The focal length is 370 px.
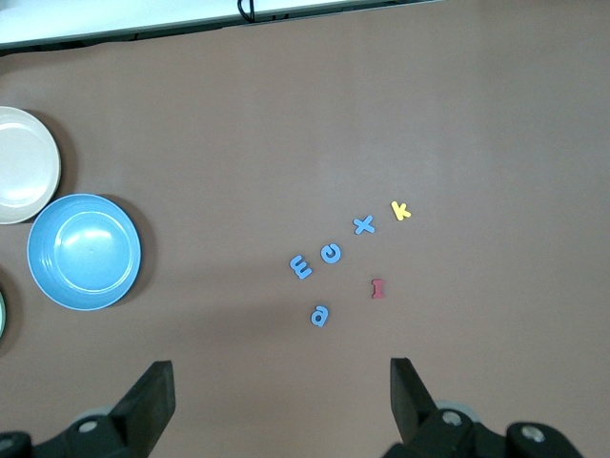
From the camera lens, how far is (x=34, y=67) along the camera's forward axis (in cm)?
63.6

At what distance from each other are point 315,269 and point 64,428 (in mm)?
538

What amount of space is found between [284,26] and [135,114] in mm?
294

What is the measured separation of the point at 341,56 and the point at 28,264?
0.656 meters

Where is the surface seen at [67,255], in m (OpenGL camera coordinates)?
(-0.419, -0.043, -0.639)

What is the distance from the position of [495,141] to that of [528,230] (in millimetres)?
156

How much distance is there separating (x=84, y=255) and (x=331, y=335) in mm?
450

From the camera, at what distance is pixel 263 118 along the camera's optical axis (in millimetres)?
619

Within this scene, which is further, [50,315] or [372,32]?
[50,315]

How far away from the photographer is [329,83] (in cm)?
61.1

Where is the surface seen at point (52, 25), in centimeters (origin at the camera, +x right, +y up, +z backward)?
(-42.7, 34.5, -61.5)

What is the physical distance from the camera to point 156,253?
637mm

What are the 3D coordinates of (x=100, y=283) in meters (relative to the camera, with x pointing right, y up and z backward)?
(-0.359, -0.092, -0.638)

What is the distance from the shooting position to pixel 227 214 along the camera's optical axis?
2.060 feet

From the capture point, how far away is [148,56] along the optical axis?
62.5 centimetres

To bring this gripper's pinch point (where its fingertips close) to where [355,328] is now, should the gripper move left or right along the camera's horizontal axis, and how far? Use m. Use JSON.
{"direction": "right", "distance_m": 0.092}

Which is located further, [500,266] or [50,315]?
[50,315]

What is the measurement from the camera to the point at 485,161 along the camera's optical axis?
1.975 ft

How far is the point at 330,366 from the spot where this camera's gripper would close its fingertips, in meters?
0.497

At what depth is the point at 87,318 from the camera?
25.49 inches

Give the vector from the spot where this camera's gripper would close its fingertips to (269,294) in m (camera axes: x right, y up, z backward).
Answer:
(-0.053, -0.048, -0.465)

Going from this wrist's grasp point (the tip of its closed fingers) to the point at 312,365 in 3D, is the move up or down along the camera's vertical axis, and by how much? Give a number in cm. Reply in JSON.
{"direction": "down", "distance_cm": 17.1}

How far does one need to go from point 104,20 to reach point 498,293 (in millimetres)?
799

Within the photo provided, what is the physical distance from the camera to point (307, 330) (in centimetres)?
62.7
